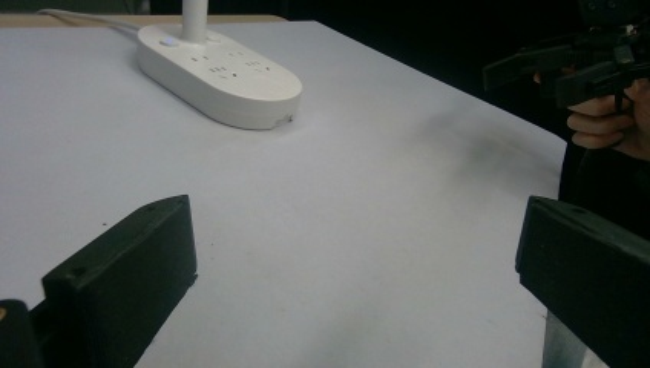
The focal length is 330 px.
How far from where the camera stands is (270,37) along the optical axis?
1.623 ft

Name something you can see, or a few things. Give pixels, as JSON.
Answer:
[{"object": "white cable", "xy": [85, 17]}]

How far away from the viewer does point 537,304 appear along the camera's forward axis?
0.726 ft

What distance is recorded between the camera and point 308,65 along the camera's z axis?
17.73 inches

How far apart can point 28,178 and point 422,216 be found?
258 mm

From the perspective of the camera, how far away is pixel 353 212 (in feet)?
0.799

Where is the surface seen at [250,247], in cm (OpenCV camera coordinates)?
(-4.3, 3.7, 19.4)

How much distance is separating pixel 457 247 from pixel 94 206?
0.237 metres

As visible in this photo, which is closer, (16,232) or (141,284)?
(141,284)

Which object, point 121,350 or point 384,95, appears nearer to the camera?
point 121,350

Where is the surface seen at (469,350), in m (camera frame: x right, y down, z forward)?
(0.079, 0.091, 0.180)

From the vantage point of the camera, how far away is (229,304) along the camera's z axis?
0.537 feet

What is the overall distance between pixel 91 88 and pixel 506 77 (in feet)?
1.268

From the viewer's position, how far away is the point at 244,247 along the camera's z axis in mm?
192

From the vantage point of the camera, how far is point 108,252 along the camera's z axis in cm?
6.5

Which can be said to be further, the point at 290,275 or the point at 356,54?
the point at 356,54

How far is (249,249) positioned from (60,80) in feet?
0.732

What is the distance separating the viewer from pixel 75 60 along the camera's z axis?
0.980 feet
